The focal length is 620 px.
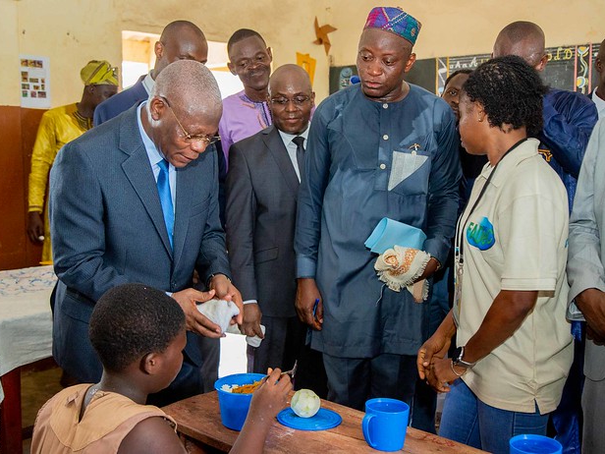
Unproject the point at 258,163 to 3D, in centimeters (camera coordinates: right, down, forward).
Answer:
(-22, -32, 314)

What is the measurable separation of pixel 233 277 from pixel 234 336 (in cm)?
315

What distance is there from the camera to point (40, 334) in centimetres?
323

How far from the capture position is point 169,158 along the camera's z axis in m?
2.19

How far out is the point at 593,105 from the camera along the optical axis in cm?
285

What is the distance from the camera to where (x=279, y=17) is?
7242 millimetres

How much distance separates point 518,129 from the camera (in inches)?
79.2

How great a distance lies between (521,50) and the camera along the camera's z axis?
3.00 metres

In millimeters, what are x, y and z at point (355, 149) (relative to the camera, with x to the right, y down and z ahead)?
(225, -330, 2670)

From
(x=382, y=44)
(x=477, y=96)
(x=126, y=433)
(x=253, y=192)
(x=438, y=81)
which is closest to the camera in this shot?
(x=126, y=433)

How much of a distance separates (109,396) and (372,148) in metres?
1.56

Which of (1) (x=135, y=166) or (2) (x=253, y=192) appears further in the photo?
(2) (x=253, y=192)

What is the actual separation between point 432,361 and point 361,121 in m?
1.07

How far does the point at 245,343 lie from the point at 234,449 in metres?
4.10

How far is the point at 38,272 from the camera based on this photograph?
4013 mm

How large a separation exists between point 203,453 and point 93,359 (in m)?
0.53

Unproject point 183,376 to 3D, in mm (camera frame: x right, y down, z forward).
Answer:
(-456, 573, 2388)

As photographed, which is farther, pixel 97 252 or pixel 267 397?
pixel 97 252

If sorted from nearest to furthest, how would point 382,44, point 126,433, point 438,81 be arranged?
1. point 126,433
2. point 382,44
3. point 438,81

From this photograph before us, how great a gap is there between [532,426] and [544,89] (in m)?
1.07

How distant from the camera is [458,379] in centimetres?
217

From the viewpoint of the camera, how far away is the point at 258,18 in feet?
23.1

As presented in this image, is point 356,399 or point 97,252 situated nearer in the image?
point 97,252
